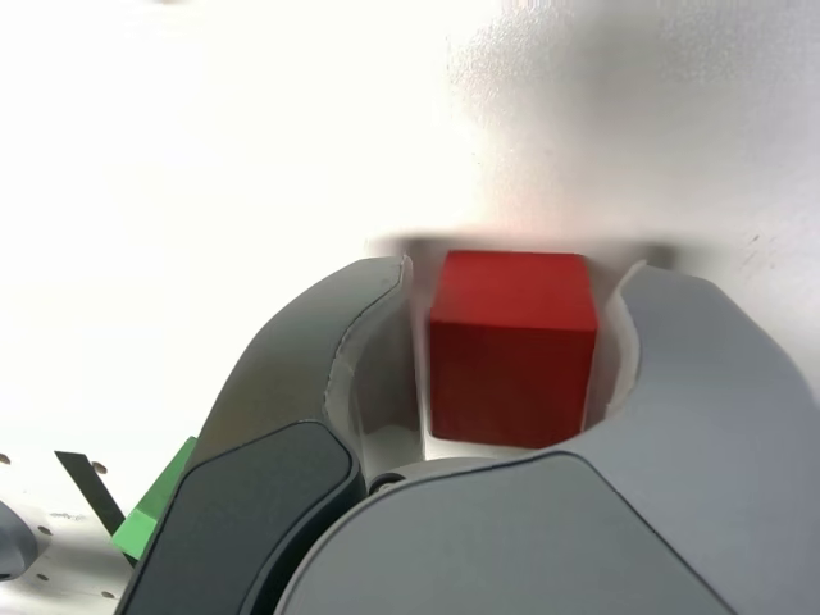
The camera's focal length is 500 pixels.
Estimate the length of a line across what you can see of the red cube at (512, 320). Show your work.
Physical span ≈ 5.4 cm
Opposite edges: (509, 445), (515, 252)
Span in pixels = √((515 - 509)² + (445 - 252)²) = 193 px
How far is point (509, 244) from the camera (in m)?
0.148
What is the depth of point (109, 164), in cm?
16.1
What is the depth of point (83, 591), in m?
0.348
